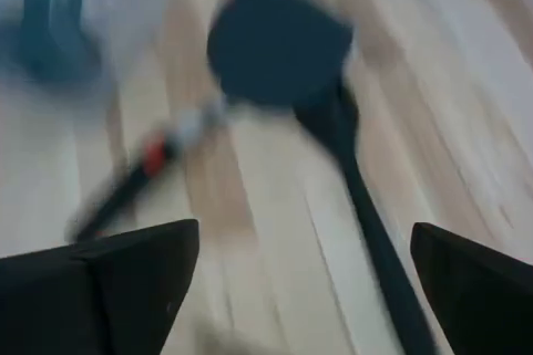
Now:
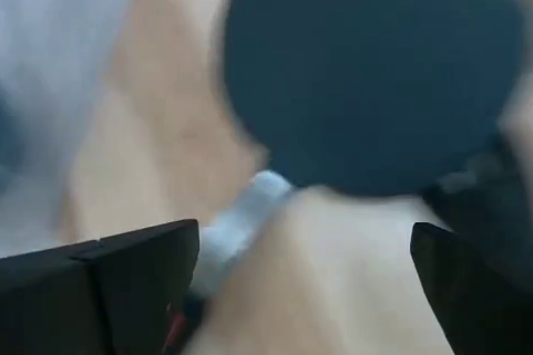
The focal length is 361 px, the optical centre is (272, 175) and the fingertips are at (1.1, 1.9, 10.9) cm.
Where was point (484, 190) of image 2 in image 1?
[325, 108]
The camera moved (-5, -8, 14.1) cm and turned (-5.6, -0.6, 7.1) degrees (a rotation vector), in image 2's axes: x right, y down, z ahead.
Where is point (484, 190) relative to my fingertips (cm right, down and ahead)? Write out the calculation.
Match in image 1: (325, 108)
Lens distortion: small
With the camera's turn undone = (325, 108) rotated by (5.6, 0.6, -7.1) degrees = (319, 64)
Disparity in x = 319 - 484 = -165 px
Pixels from centre = 319 - 272 = 47 px
Depth = (focal length * move right - pixels from centre * move ahead) / disparity = (361 * (-5) - 47 * 14.1) / (-165) = (-1805 - 662.7) / (-165) = -2467.7 / (-165) = 15.0 cm
Right of the camera = (x - centre x) * depth / focal length = (484 - 272) * 15.0 / 361 = 8.8 cm
Down from the camera = (y - centre y) * depth / focal length = (190 - 175) * 15.0 / 361 = 0.6 cm
From the fingertips = (right, down, depth) - fingertips = (8.8, 0.6, 15.0) - (1.1, 1.9, 10.9) = (7.7, -1.3, 4.1) cm
Between the fingers? no
